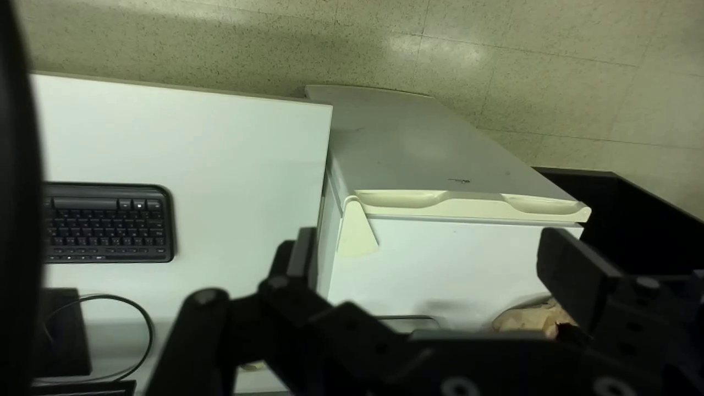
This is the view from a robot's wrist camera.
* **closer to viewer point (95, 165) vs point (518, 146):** point (95, 165)
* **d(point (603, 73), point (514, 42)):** 1.4 feet
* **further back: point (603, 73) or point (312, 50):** point (603, 73)
